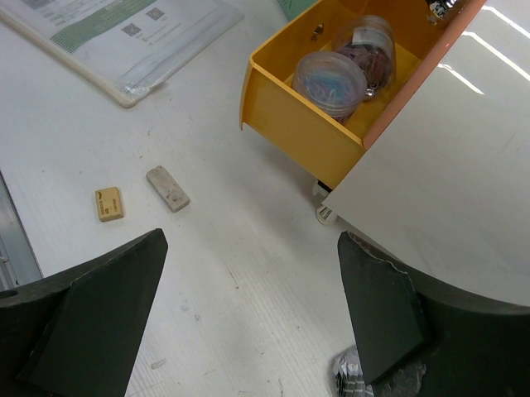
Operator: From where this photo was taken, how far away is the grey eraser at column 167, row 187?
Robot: I'd say 35.1 cm.
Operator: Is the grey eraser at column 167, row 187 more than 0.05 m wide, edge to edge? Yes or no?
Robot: no
